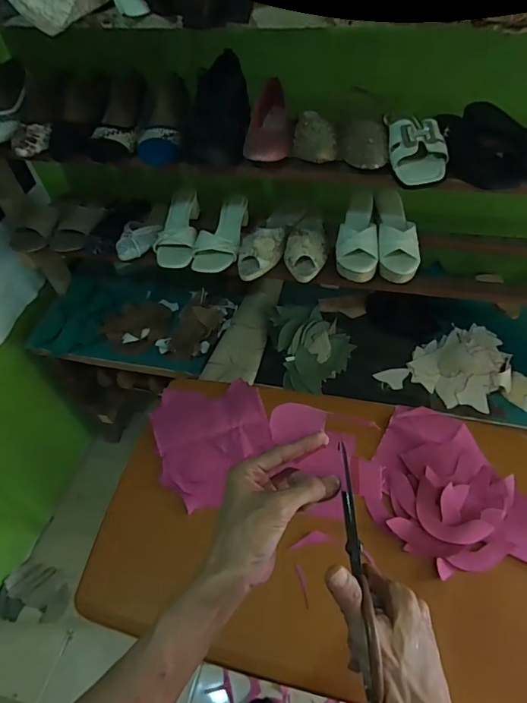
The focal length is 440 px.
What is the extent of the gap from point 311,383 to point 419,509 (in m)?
0.37

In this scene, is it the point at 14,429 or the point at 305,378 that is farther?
the point at 14,429

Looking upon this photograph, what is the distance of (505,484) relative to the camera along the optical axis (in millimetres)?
754

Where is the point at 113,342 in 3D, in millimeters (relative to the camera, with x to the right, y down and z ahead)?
(-389, -25, 1151)

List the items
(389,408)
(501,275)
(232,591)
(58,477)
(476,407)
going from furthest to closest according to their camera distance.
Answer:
(58,477) → (501,275) → (476,407) → (389,408) → (232,591)

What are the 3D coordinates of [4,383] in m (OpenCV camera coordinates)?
(-0.680, 0.085, 1.165)

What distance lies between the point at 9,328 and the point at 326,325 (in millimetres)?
825

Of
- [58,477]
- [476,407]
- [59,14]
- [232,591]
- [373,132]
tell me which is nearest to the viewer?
[232,591]

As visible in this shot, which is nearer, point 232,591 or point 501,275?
point 232,591

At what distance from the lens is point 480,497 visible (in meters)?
0.75

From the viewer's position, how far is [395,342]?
1.09m

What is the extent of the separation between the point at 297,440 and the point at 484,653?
495 mm

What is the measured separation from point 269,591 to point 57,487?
95.2 centimetres

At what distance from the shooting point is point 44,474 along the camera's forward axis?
1.38 m

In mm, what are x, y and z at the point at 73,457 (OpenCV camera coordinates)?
(-643, 358, 1500)

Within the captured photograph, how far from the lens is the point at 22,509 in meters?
1.33

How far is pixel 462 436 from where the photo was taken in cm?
82.5

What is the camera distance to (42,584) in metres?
1.36

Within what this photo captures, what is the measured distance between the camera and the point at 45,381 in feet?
4.28

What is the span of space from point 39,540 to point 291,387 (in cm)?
104.2

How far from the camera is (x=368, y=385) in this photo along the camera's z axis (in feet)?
3.33

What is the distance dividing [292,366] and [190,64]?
0.66 meters

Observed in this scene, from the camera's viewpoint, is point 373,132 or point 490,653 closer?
point 490,653
